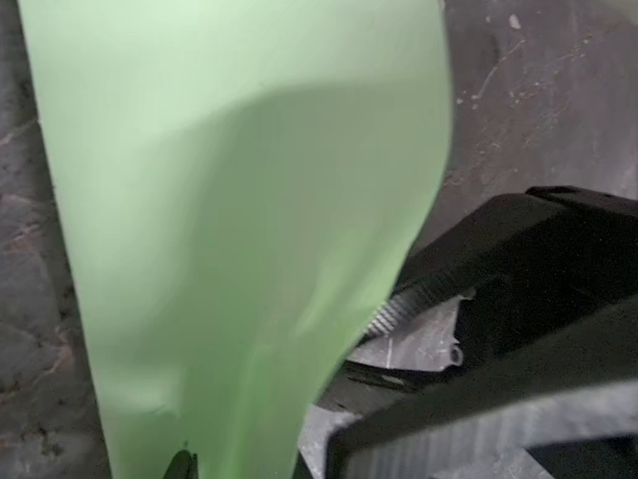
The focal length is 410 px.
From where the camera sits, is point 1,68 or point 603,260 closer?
point 1,68

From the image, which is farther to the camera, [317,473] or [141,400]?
[317,473]

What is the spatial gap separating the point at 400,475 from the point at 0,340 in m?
0.08

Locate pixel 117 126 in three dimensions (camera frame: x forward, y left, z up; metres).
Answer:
(0.079, 0.042, 0.022)

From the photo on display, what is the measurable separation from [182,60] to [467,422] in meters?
0.08

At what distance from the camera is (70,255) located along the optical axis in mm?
77

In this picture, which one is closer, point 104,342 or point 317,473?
point 104,342

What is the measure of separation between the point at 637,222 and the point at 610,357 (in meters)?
0.04

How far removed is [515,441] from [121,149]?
0.09 m

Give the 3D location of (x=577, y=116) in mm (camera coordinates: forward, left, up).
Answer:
(249, -131, 60)

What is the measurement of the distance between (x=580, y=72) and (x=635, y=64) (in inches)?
3.31

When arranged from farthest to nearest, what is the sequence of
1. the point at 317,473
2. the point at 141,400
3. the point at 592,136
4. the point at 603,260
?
the point at 592,136 > the point at 317,473 > the point at 603,260 > the point at 141,400

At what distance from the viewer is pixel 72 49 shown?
0.07 metres

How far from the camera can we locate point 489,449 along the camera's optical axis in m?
0.07

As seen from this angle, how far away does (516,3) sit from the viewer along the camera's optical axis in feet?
0.64

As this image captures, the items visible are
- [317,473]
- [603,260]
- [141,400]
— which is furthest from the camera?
[317,473]

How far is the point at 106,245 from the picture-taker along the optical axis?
81 millimetres

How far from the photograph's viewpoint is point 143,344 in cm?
8.7

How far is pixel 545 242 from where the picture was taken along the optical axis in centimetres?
11.5

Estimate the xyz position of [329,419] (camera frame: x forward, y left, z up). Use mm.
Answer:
(138, -2, -55)

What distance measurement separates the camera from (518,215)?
116 millimetres

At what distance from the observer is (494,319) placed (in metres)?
0.12

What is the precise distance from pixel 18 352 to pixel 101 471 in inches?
1.32
